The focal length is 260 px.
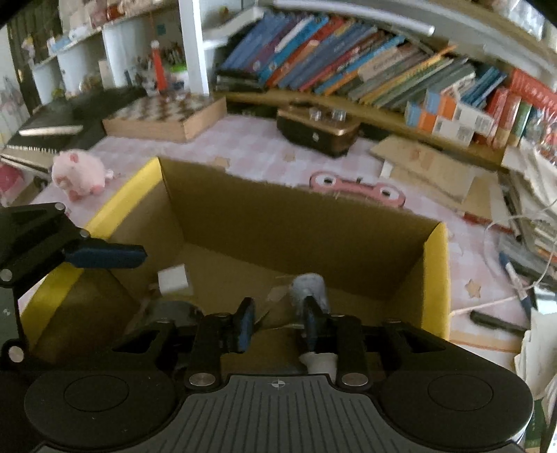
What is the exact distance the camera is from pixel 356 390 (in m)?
0.05

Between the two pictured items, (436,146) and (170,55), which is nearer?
(436,146)

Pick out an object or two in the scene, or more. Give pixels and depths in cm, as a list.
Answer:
- wooden chessboard box (167, 118): 42.6 cm
- pink table (251, 146): 42.9 cm
- pink plush toy (82, 174): 30.8 cm
- long wooden shelf (347, 104): 48.3 cm
- yellow-edged cardboard box (435, 272): 13.7 cm

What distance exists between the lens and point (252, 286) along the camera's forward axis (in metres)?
0.26

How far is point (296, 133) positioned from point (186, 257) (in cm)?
27.5

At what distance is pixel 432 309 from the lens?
0.407 ft

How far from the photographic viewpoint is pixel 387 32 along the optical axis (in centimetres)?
35.0

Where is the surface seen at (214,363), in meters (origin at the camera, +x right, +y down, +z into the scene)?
(-0.017, 0.033, 0.062)

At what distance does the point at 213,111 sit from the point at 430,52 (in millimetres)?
462

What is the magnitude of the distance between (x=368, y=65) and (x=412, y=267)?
17.76 inches

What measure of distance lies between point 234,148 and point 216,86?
230 mm

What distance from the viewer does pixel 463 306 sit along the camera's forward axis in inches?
9.09

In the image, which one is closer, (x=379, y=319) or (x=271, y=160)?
(x=379, y=319)

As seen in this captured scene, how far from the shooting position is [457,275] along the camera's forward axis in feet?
0.84

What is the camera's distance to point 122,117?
466mm

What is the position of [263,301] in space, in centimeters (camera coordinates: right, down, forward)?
(-1.6, 5.8, 24.4)

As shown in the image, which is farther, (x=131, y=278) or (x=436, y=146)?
(x=436, y=146)

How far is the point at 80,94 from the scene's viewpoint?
0.67m
